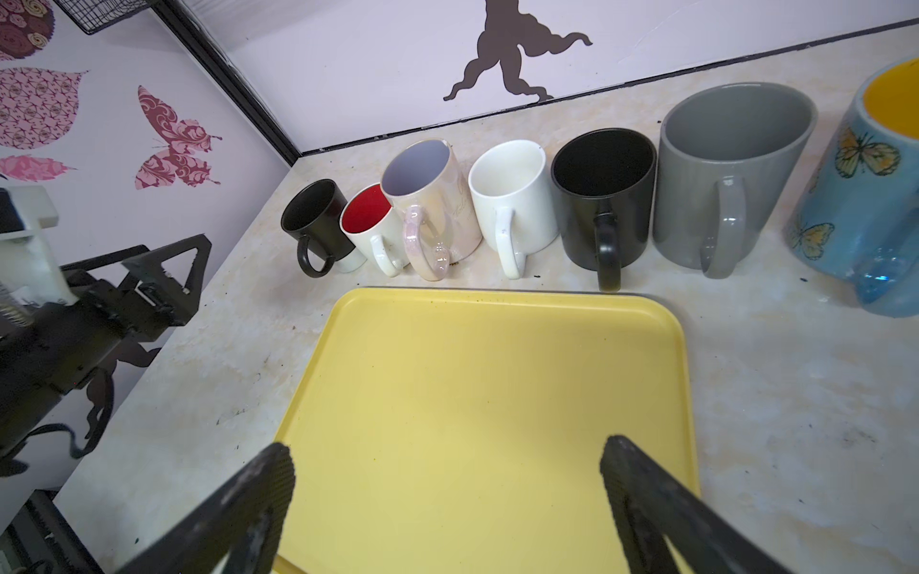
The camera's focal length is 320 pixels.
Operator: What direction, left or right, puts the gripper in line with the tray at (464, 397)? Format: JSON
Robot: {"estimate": "right"}
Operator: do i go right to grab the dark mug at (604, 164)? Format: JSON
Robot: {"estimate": true}
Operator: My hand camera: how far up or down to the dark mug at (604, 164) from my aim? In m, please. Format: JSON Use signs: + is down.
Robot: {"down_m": -0.037}
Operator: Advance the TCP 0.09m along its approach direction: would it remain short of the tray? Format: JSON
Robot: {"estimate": true}
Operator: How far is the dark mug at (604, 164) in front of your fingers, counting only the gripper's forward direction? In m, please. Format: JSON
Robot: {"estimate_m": 0.249}
